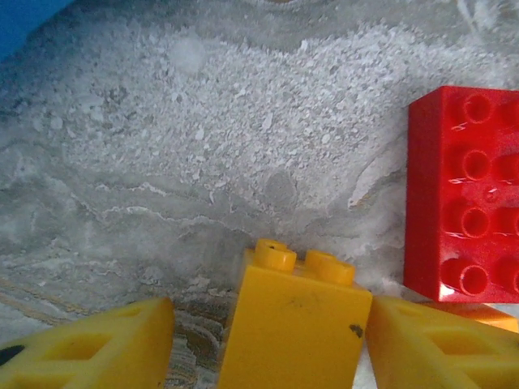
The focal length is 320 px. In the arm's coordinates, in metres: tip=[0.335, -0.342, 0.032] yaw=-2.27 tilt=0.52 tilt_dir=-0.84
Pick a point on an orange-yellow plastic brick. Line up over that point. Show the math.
Orange-yellow plastic brick: pixel (300, 318)
Going straight down, the gripper lands at: (267, 314)
Error right in the picture ≈ 0.006 m
Error up in the picture ≈ 0.004 m
Picture right, in the arm's axes = (cos(yaw), sin(yaw)) = (cos(-2.27), sin(-2.27)) = (-0.644, -0.765)
Picture up, in the arm's axes = (-sin(yaw), cos(yaw)) = (0.765, -0.644)
Move = error right · picture right + error up · picture up = 0.006 · (-0.644, -0.765) + 0.004 · (0.765, -0.644) = (-0.001, -0.007) m
Target = tip + move = (0.335, -0.342) + (-0.001, -0.007) = (0.334, -0.349) m
Length of the move = √((-0.001)² + (-0.007)²) = 0.007 m
Lined up before moving (within 0.02 m)? 0.007 < 0.02, so yes
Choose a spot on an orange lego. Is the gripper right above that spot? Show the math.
Orange lego: pixel (480, 312)
Going straight down, the gripper lands at: (267, 314)
Error right in the picture ≈ 0.065 m
Error up in the picture ≈ -0.001 m
Picture right, in the arm's axes = (cos(yaw), sin(yaw)) = (cos(-2.27), sin(-2.27)) = (-0.644, -0.765)
Picture up, in the arm's axes = (-sin(yaw), cos(yaw)) = (0.765, -0.644)
Move = error right · picture right + error up · picture up = 0.065 · (-0.644, -0.765) + (-0.001) · (0.765, -0.644) = (-0.043, -0.049) m
Target = tip + move = (0.335, -0.342) + (-0.043, -0.049) = (0.292, -0.391) m
Length of the move = √((-0.043)² + (-0.049)²) = 0.065 m
Lined up (within 0.02 m)? 0.065 ≥ 0.02, so no
